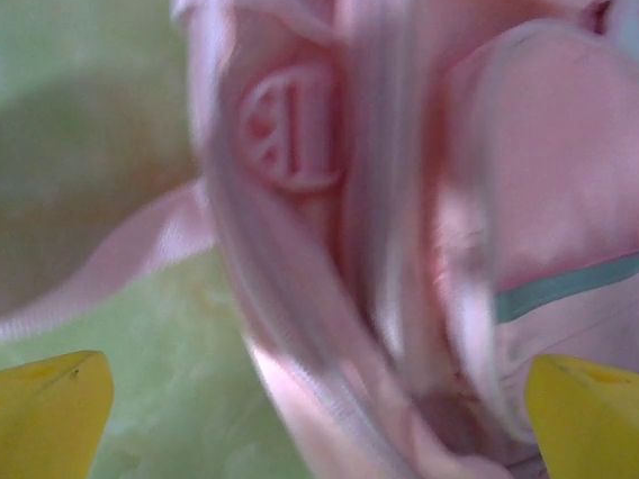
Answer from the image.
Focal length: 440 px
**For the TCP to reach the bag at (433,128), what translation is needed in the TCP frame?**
The gripper-frame move from the fingertips to the bag is 3.5 centimetres right, 2.8 centimetres up and 6.4 centimetres forward.

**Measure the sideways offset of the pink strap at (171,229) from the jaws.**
Centering the tool tip on the pink strap at (171,229) calls for a sideways translation of 5.0 centimetres left.

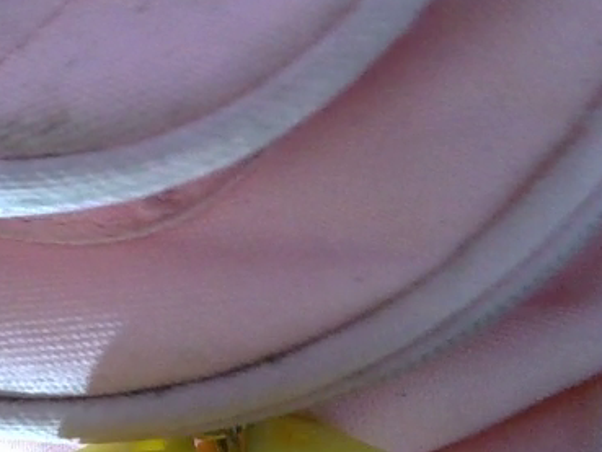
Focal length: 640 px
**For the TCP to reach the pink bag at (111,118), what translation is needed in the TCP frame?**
The gripper-frame move from the fingertips to the pink bag is 1.2 centimetres left, 5.0 centimetres up and 0.3 centimetres back.

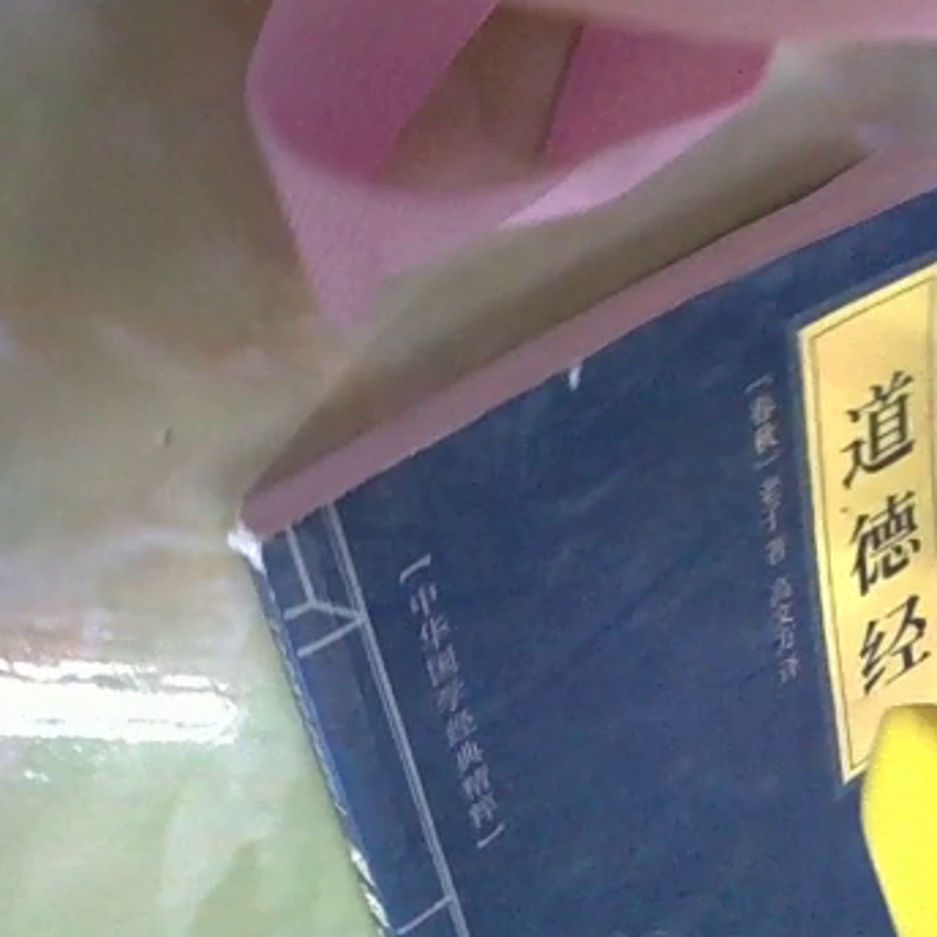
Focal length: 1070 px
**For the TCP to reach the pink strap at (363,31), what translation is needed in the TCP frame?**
The gripper-frame move from the fingertips to the pink strap at (363,31) is 0.2 centimetres left, 4.9 centimetres up and 4.0 centimetres forward.

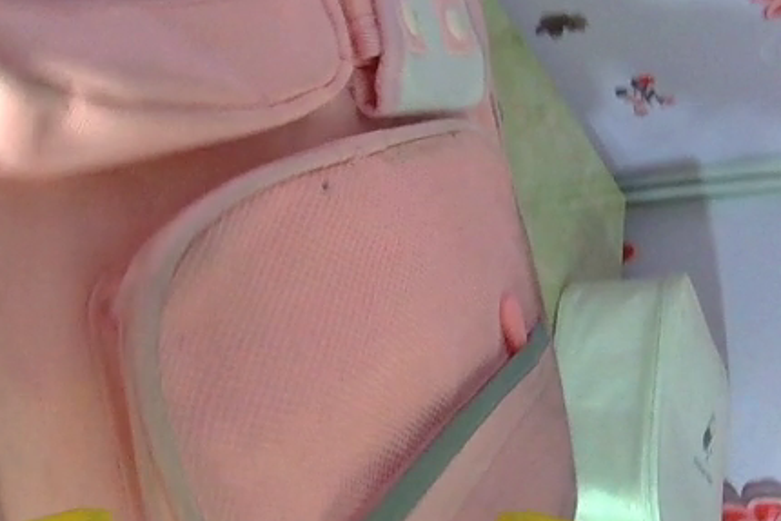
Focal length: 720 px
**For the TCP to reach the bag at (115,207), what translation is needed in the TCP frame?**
The gripper-frame move from the fingertips to the bag is 4.1 centimetres left, 1.1 centimetres up and 7.3 centimetres forward.

